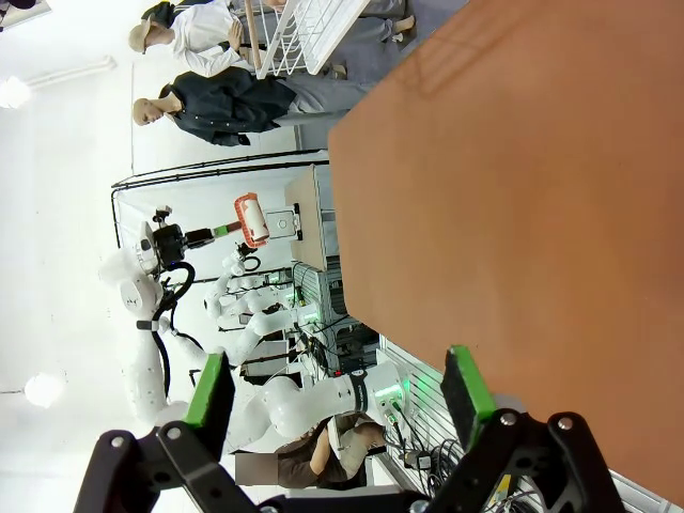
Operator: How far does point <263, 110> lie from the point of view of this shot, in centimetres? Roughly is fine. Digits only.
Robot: 211
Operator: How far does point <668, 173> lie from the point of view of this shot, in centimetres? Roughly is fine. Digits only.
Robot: 24
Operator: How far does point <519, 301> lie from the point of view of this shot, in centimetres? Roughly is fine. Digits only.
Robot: 47
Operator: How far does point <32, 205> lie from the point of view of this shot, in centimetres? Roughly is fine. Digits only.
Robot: 333
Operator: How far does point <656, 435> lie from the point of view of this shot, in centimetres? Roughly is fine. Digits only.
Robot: 26
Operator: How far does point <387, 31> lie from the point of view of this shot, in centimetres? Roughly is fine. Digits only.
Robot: 216
